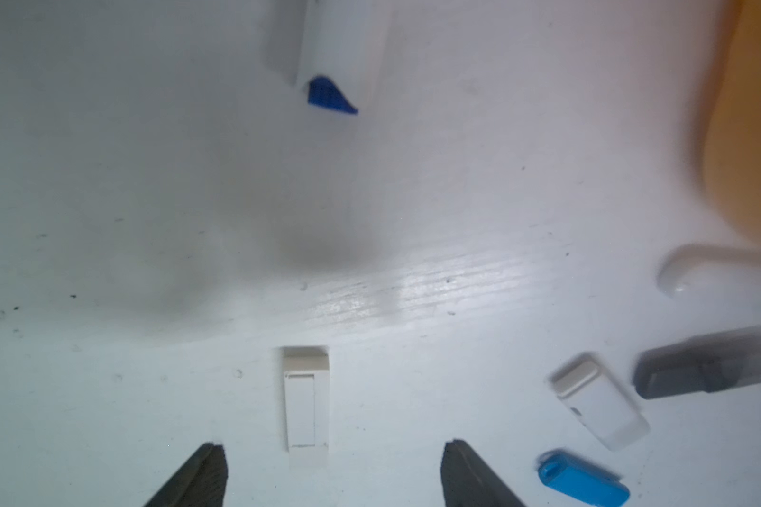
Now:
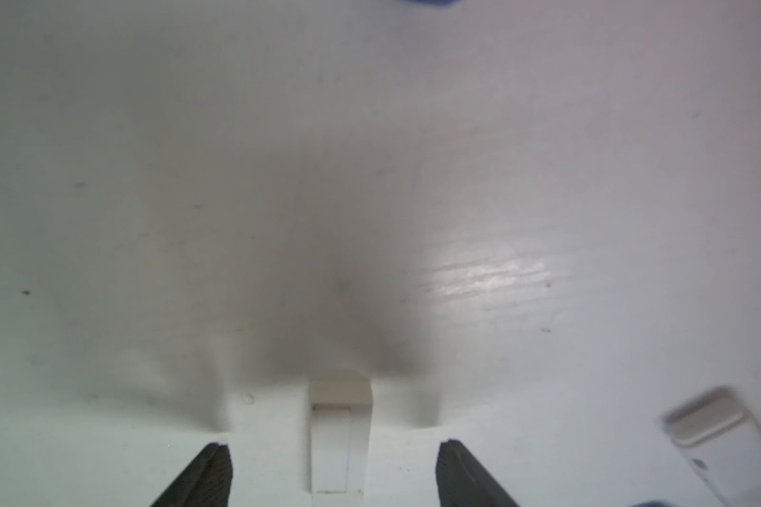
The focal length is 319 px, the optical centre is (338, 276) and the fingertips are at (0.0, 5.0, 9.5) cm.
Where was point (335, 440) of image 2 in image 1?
[304, 403]
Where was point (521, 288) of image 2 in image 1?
[429, 283]
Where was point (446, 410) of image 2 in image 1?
[387, 376]
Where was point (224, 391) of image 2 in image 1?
[219, 368]
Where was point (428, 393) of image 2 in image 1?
[371, 363]
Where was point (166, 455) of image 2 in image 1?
[173, 424]
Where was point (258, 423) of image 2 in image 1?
[245, 394]
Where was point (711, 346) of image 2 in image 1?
[569, 322]
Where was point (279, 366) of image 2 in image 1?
[260, 346]
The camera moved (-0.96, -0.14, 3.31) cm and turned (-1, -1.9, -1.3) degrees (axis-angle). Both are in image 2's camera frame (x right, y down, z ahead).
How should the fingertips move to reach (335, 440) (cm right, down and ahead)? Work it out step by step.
Same point in image 1: (304, 403)
Lens distortion: small
Without the rotation = (304, 403) rotated by (1, 1.9, 1.3) degrees = (312, 396)
Disparity in y = 396 − 440 = -44 px
Pixels from centre = 396 − 276 = 120 px
Depth = (focal length × move down − pixels from centre × move ahead) / disparity = (319 × (-0.14) − 120 × 3.31) / (-44) = (-44.66 − 397.2) / (-44) = -441.86 / (-44) = 10.0 cm
Right of the camera ≈ -0.1 cm
Down from the camera ≈ 4.8 cm
Offset = (right, down, depth) − fingertips = (-0.1, 4.8, 10.0) − (0.0, 5.0, 9.5) = (-0.1, -0.2, 0.5) cm
Between the fingers? maybe
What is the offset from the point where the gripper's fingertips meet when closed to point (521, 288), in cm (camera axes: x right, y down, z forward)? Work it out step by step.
Same point in image 1: (429, 283)
Lens distortion: small
Without the rotation = (429, 283) rotated by (1, 1.9, 1.3) degrees = (440, 280)
Disparity in x = 440 − 521 = -81 px
Pixels from centre = 440 − 338 = 102 px
Depth = (focal length × move right − pixels from centre × move ahead) / disparity = (319 × (-0.96) − 102 × 3.31) / (-81) = (-306.24 − 337.62) / (-81) = -643.86 / (-81) = 7.9 cm
Right of the camera = (x − centre x) × depth / focal length = (521 − 338) × 7.9 / 319 = 4.5 cm
Down from the camera = (y − centre y) × depth / focal length = (288 − 276) × 7.9 / 319 = 0.3 cm
Offset = (right, down, depth) − fingertips = (4.5, 0.3, 7.9) − (0.0, 5.0, 9.5) = (4.5, -4.7, -1.6) cm
Between the fingers? no
